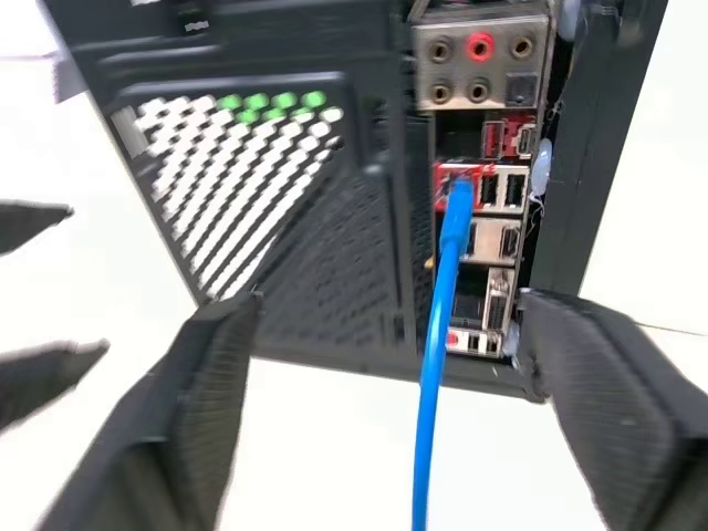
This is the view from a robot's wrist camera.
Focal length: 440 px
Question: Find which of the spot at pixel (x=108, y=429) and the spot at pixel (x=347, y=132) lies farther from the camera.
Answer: spot at pixel (x=347, y=132)

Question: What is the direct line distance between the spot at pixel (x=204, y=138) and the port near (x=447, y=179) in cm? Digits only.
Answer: 9.5

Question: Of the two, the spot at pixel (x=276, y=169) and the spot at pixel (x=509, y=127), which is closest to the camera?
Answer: spot at pixel (x=509, y=127)

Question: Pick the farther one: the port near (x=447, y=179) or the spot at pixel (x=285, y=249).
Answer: spot at pixel (x=285, y=249)

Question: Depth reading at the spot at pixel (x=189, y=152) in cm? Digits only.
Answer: 17.6

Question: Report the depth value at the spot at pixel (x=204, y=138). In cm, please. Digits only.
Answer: 17.0

